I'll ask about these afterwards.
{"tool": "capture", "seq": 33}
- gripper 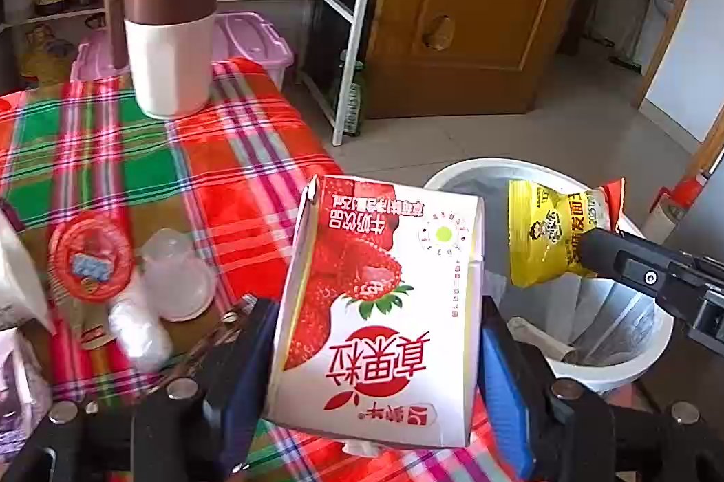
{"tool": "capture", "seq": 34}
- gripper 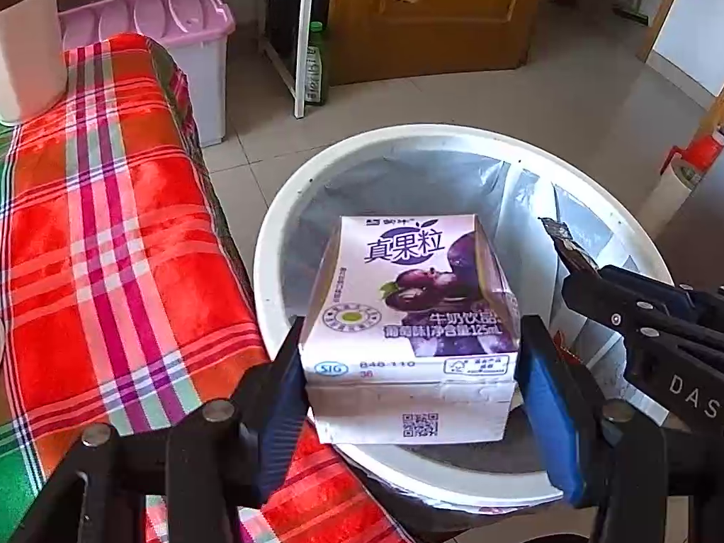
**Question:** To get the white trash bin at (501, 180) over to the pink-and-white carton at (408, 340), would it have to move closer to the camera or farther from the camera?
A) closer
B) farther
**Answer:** A

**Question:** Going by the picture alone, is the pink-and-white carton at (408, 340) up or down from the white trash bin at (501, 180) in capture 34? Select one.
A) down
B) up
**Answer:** A

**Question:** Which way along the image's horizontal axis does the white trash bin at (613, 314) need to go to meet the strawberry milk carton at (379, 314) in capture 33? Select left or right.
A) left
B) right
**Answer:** A

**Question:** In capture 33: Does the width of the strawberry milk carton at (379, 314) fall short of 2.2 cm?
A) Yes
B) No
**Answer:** B

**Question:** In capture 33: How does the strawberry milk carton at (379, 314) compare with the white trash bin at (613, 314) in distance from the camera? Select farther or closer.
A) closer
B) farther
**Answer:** A

